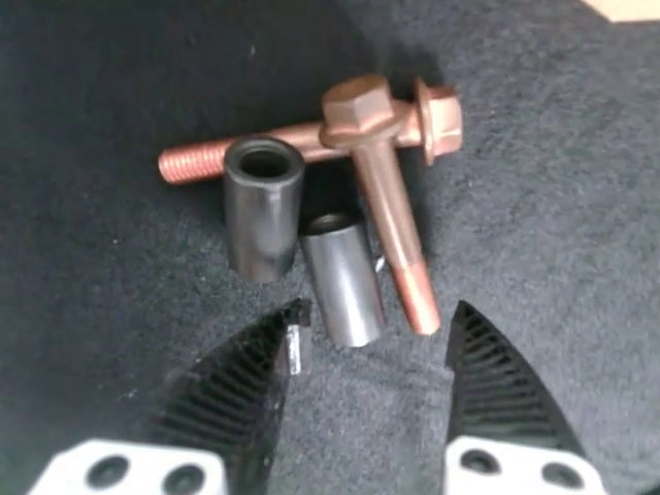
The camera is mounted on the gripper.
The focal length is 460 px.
* **the surface at [522, 244] observed depth:** 0.13 m.
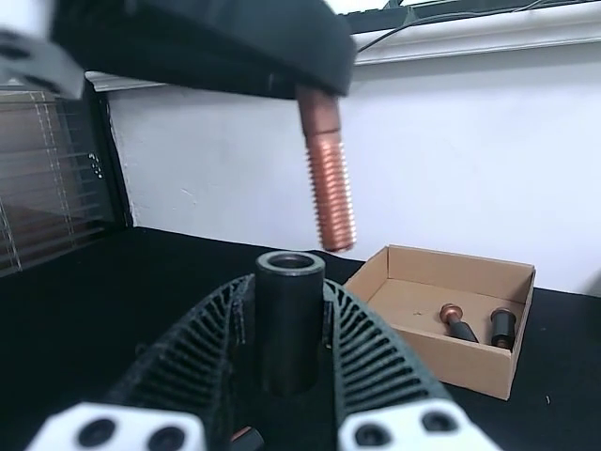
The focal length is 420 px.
* **the surface at [351, 183] observed depth:** 0.52 m.
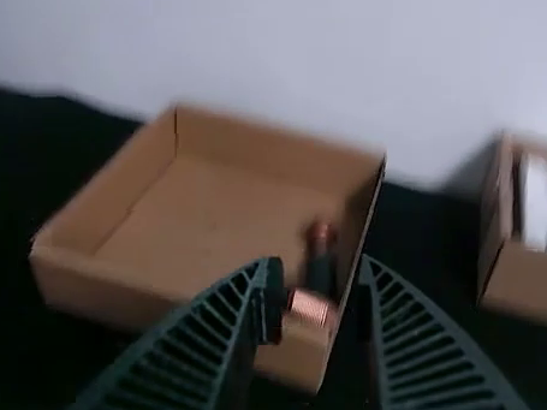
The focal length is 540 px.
* **the surface at [483, 321] observed depth:** 0.30 m.
